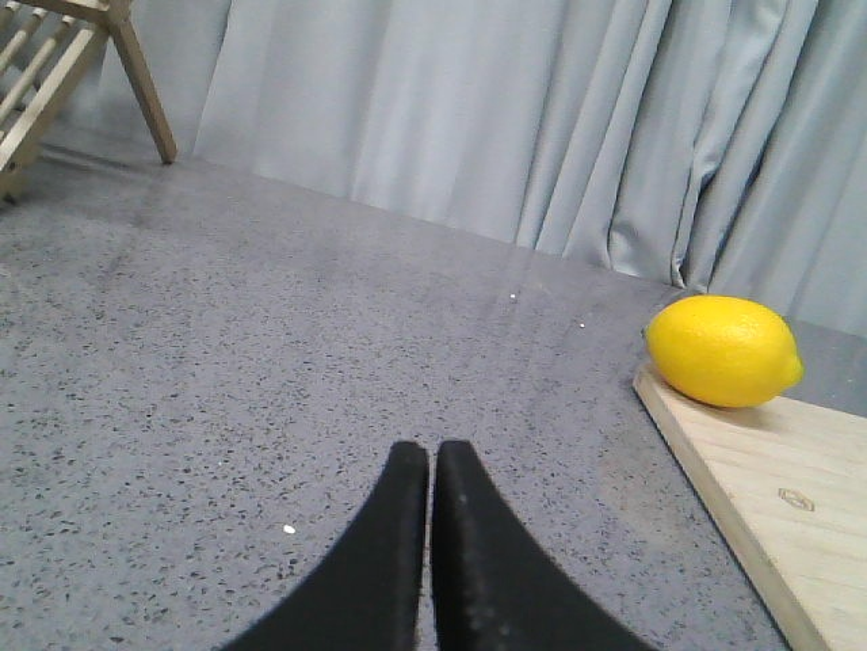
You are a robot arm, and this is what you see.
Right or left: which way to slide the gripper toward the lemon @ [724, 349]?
right

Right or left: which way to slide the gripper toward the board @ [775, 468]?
right

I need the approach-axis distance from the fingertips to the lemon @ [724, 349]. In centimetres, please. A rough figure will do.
25 centimetres

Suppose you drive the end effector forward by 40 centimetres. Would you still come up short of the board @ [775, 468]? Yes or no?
no

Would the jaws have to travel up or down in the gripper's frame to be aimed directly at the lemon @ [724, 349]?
down

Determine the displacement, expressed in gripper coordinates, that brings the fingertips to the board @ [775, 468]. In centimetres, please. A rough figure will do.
right: 18 centimetres, down: 14 centimetres, forward: 20 centimetres

